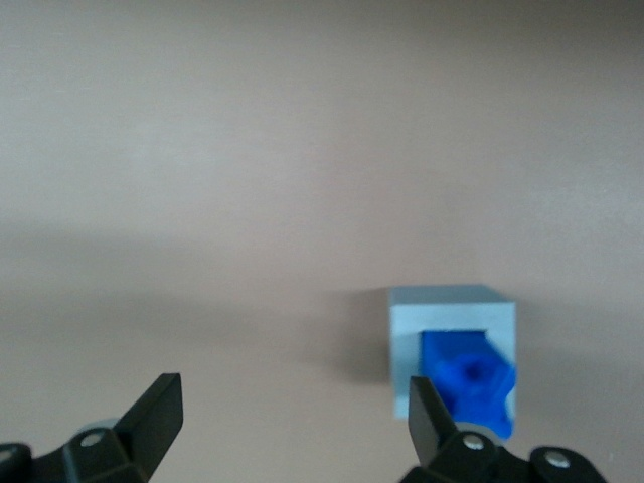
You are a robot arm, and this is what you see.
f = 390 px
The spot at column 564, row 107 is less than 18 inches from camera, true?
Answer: yes
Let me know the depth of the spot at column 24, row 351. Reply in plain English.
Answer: I'd say 16.6 inches.
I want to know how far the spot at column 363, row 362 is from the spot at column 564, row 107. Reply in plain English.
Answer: Close to 11.9 inches.
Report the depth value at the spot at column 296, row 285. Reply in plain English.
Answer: About 15.1 inches.
